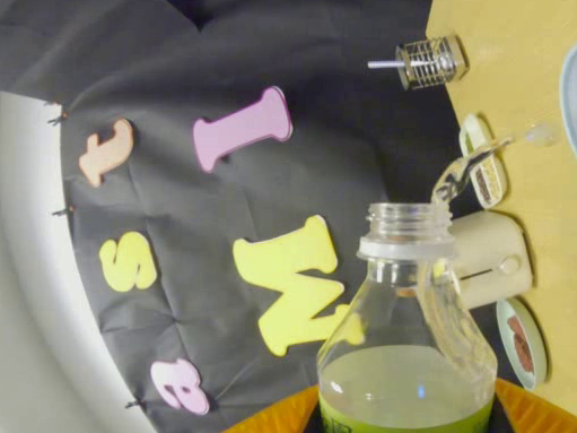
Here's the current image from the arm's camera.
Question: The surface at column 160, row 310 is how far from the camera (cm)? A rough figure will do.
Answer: 113 cm

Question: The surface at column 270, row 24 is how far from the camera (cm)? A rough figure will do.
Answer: 89 cm

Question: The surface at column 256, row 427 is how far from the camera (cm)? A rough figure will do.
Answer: 10 cm

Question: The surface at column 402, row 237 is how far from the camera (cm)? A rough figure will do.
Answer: 10 cm

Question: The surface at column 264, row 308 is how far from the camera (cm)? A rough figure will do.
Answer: 96 cm

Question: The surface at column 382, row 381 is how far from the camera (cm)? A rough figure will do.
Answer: 9 cm

